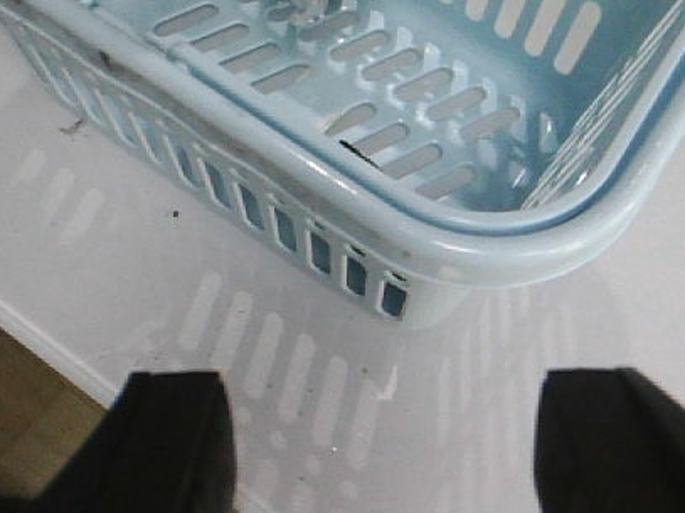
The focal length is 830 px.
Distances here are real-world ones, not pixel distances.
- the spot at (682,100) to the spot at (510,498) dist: 213 mm
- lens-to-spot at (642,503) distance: 86 mm
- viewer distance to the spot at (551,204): 237 mm
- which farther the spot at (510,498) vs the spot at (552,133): the spot at (552,133)
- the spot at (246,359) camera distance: 406 mm
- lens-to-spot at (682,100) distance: 252 mm
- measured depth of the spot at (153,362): 404 mm
